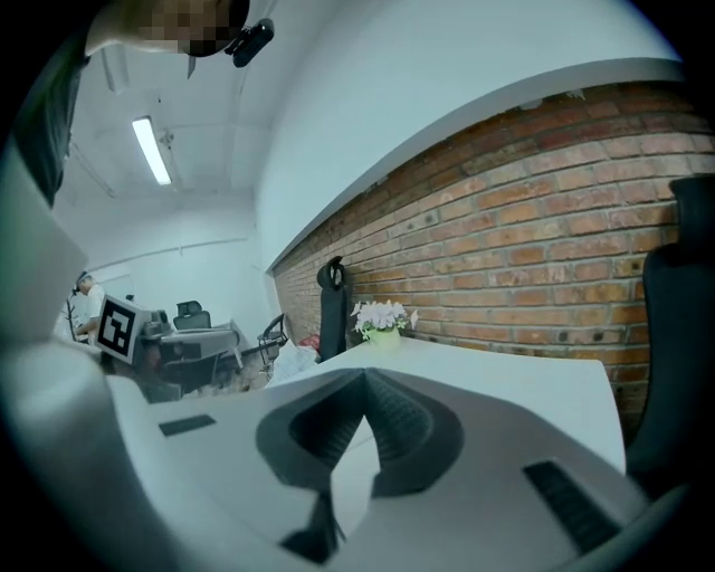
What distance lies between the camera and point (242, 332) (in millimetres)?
2570

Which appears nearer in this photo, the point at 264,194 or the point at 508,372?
the point at 508,372

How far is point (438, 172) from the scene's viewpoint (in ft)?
1.633

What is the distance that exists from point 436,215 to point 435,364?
1.632ft

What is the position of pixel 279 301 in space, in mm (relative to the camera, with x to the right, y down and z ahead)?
(-1526, 316, 2867)

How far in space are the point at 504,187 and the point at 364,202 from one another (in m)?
0.613

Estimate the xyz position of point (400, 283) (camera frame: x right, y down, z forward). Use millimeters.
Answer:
(163, -3, 728)

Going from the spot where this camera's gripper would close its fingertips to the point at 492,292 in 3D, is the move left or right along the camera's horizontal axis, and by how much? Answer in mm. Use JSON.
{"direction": "right", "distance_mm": 406}

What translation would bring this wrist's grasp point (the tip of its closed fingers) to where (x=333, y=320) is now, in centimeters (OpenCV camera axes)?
(-14.0, 12.5, 69.9)

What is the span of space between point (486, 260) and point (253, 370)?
2.819 m

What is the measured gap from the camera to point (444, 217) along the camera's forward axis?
52.5cm

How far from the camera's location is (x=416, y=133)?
383mm

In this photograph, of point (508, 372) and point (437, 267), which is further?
point (437, 267)

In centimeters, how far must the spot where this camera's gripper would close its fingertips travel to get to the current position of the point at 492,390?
39.2

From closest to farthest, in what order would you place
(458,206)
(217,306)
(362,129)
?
(458,206) → (362,129) → (217,306)

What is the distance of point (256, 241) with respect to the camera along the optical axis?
2884mm

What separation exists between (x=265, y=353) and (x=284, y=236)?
83.14 inches

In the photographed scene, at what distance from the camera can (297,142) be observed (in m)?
0.973

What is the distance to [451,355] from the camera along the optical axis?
474 mm

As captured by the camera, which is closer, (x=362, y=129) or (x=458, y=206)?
(x=458, y=206)

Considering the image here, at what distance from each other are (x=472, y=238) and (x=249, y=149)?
3116 mm

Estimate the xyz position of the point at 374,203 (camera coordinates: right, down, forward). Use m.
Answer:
(0.054, -0.381, 0.755)

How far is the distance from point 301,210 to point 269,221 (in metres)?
1.144

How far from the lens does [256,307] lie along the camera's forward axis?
277.3cm

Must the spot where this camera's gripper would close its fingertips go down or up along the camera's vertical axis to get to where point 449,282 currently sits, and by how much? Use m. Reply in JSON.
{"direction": "up", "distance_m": 0.059}

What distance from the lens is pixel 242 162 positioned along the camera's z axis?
80.96 inches

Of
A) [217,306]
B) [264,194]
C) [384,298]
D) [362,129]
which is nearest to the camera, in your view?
[362,129]
